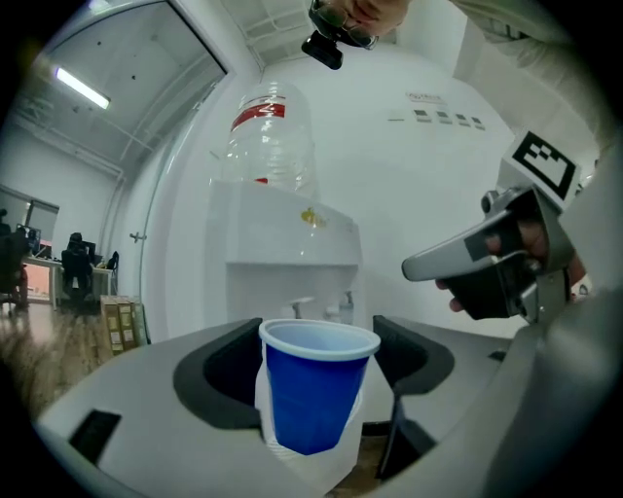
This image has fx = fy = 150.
The estimated depth of point (393,223) from the camera is 467 mm.
From the viewpoint of this photo, point (336,169) is 547 mm away.
The distance from the camera to point (421,304) is 407 mm.
Point (262,139) lies at a distance from point (263,176) of about 89 mm.
Measured point to point, point (336,169) and point (245,247) are 533 mm apart.
The camera sees point (263,176) at a depth of 261 mm.
Point (245,247) is at a depth of 153 mm.
